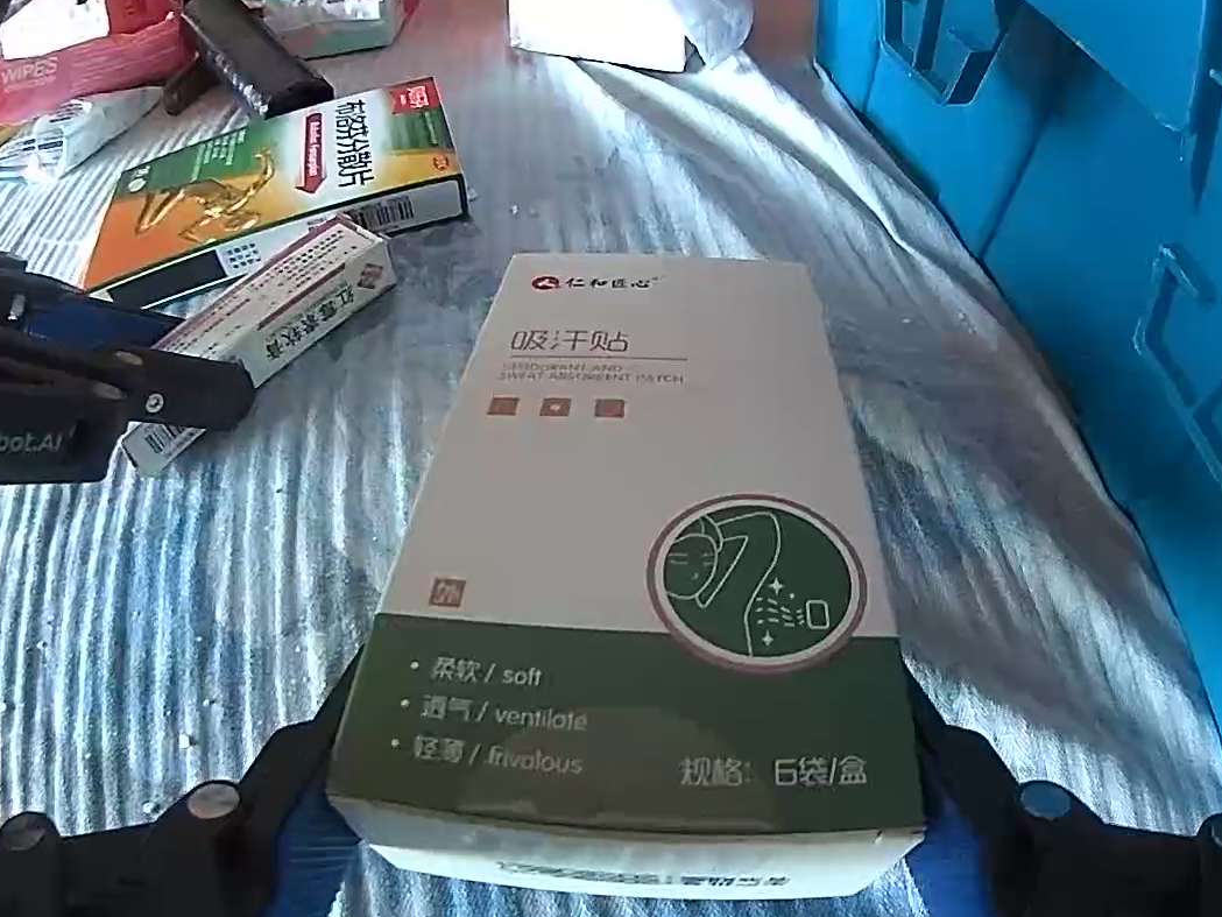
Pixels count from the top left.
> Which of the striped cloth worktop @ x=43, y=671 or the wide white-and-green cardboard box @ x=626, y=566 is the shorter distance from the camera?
wide white-and-green cardboard box
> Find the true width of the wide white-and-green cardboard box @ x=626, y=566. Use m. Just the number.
0.075
